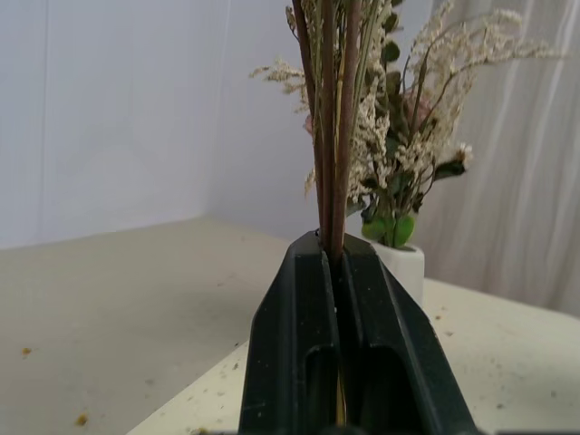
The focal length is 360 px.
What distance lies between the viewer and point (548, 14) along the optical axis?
92.3 centimetres

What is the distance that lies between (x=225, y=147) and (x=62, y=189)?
1.396ft

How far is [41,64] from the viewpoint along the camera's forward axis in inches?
19.68

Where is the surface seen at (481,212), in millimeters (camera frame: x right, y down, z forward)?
(559, -22, 1044)

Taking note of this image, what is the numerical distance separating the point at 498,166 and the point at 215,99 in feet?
2.63

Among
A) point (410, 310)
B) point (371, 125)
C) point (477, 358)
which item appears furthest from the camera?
point (477, 358)

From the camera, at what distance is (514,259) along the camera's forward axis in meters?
1.01

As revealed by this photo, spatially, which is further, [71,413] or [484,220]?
[484,220]

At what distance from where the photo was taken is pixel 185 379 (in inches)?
11.87

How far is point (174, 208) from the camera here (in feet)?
2.67

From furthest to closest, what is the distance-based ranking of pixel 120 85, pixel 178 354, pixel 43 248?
pixel 120 85, pixel 43 248, pixel 178 354

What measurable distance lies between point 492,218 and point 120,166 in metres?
0.98

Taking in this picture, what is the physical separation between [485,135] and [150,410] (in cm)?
107.9

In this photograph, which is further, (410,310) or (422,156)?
(422,156)

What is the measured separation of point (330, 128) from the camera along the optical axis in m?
0.07

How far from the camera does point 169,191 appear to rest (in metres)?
0.79

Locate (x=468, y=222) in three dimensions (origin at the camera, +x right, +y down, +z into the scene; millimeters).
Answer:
(529, 7, 1064)

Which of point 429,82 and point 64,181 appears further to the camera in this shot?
point 64,181

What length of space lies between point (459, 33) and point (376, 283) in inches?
8.89

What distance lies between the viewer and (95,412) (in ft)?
0.82

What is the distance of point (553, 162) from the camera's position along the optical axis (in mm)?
945

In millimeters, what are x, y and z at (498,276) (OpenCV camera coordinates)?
(603, 165, 1030)

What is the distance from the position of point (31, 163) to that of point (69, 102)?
11.0 centimetres
